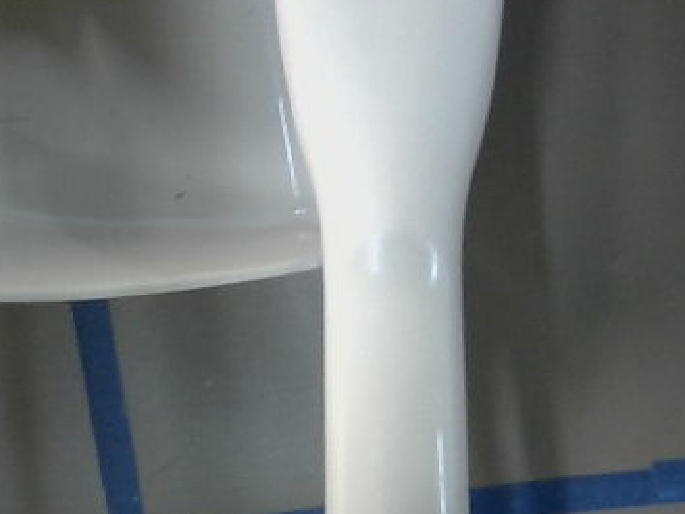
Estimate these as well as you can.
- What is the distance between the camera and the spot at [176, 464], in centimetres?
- 23.0 centimetres from the camera.
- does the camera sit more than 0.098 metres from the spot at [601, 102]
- Yes.
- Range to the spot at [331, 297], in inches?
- The camera is 5.9 inches from the spot at [331, 297].
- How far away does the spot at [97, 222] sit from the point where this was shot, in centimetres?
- 21.9 centimetres from the camera.
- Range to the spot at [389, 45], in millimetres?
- The depth is 145 millimetres.
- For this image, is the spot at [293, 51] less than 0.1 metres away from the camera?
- No.
